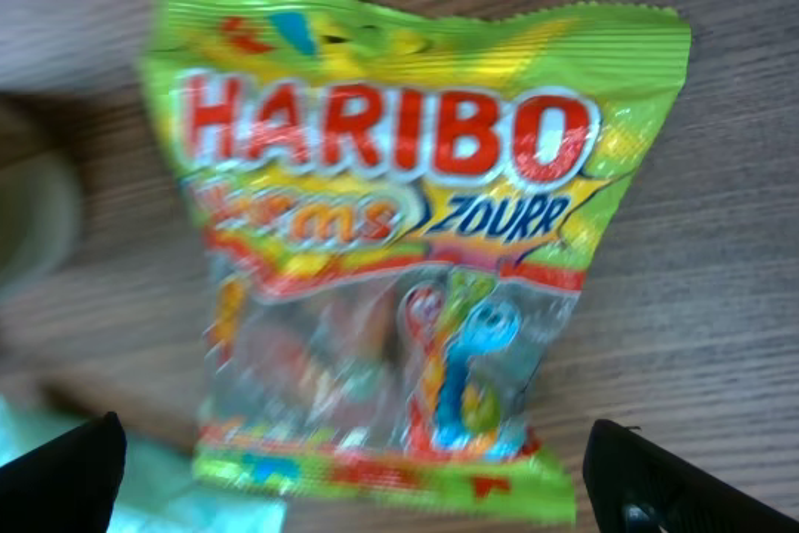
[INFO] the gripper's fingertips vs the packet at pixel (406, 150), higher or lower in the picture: Lower.
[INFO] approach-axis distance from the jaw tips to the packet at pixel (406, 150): 0.05 m.
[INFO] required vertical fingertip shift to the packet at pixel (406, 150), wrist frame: Up: 0.05 m.
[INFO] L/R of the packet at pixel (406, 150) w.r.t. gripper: Right.
